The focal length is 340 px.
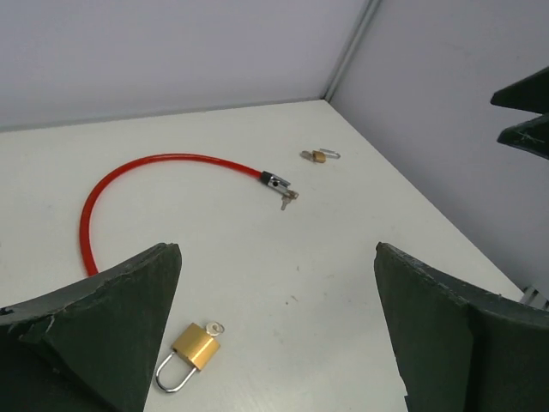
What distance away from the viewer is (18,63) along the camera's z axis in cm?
51.1

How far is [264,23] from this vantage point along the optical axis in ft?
2.36

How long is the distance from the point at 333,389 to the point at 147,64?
0.64m

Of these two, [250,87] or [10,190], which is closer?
[10,190]

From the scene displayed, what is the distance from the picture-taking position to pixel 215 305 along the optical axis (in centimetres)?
47.5

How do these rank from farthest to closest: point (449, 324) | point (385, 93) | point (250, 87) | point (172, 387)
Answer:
point (385, 93) → point (250, 87) → point (172, 387) → point (449, 324)

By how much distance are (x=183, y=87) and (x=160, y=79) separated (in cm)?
5.6

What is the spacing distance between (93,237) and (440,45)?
80.8cm

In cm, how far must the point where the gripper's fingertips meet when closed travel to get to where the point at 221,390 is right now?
33.4

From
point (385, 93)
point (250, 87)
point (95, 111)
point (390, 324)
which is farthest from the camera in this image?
point (385, 93)

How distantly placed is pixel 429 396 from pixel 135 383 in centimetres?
8.9

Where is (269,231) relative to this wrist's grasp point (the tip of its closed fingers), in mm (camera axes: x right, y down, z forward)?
(-9, 21, 448)

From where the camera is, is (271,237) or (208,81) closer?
(271,237)

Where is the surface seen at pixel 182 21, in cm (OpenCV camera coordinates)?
(-17.0, -34.5, 61.0)

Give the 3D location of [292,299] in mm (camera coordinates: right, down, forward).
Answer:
(27, 139, 522)

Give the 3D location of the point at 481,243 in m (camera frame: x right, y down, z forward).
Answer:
(0.493, 0.081, 0.795)

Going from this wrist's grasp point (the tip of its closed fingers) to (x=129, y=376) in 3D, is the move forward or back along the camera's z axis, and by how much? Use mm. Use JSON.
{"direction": "back", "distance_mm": 48}

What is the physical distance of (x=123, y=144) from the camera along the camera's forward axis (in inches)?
24.40

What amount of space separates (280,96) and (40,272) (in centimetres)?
70.1

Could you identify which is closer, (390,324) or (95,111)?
(390,324)

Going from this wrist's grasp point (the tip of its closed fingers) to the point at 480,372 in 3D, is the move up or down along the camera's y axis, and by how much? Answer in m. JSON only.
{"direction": "down", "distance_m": 0.016}

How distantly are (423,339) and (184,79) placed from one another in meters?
0.72

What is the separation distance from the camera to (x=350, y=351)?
1.627ft

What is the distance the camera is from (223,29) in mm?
671

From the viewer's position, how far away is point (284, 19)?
2.423ft

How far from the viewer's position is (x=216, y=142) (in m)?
0.71

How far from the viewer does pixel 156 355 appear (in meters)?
0.12
